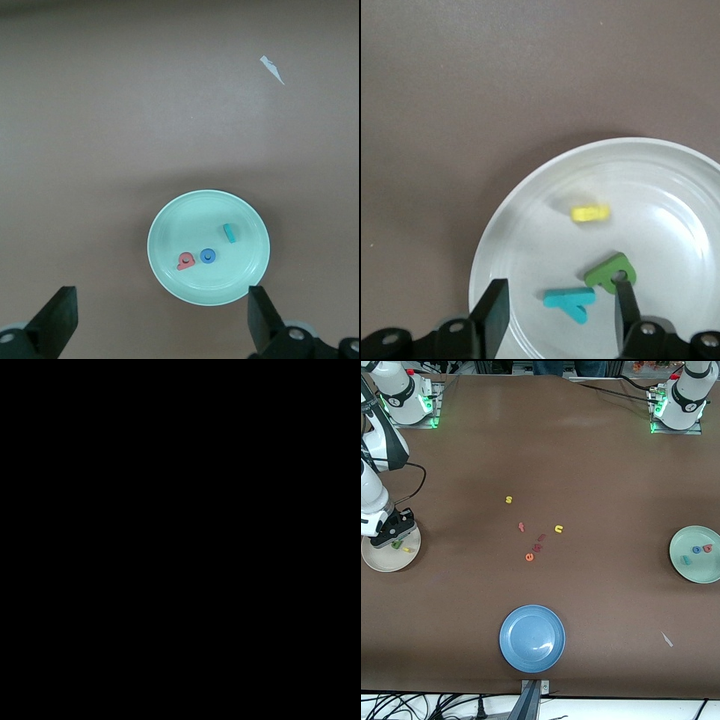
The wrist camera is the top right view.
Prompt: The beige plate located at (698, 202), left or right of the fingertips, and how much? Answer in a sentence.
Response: Relative to the jaws, the side-to-side position of the beige plate located at (698, 202) is 8.7 cm to the right.

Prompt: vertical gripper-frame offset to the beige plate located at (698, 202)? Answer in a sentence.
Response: The tool-frame vertical offset from the gripper line to the beige plate located at (698, 202) comes out to 3.4 cm up.

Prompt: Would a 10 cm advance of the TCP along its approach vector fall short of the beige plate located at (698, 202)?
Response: no

